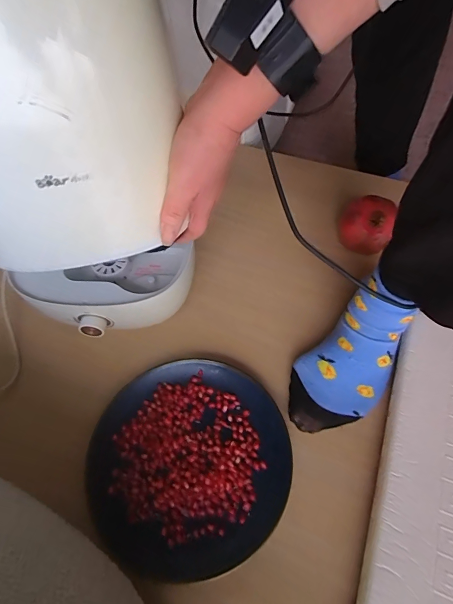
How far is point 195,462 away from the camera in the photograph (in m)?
0.379

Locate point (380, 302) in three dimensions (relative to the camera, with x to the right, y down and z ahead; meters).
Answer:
(0.162, 0.000, 0.389)

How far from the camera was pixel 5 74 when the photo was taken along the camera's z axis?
262 mm

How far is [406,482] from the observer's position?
1.184 ft

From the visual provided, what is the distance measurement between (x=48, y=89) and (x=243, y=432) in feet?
1.177

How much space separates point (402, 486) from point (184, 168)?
35.8 centimetres

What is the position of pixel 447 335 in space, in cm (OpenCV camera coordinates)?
(25.6, 3.9, 42.7)

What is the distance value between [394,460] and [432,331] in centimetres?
15.5

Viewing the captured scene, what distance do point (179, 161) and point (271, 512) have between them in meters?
0.329

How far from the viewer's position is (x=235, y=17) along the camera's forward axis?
0.682ft

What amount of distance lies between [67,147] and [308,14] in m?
0.197

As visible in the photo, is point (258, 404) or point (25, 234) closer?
point (25, 234)

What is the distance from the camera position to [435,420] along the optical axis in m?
0.385

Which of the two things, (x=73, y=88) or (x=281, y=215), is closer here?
(x=73, y=88)

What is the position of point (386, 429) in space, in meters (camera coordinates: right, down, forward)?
(0.171, 0.137, 0.395)

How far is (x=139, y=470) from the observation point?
0.377 meters

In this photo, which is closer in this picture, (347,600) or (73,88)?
(73,88)

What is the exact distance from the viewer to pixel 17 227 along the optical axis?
29.0 centimetres

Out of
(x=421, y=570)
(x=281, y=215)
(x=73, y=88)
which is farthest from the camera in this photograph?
(x=281, y=215)

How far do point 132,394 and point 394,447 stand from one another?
0.280 m

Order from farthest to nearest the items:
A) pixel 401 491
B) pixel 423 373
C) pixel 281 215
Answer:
pixel 281 215, pixel 423 373, pixel 401 491

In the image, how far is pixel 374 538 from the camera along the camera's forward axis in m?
0.338

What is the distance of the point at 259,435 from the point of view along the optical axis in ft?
1.300
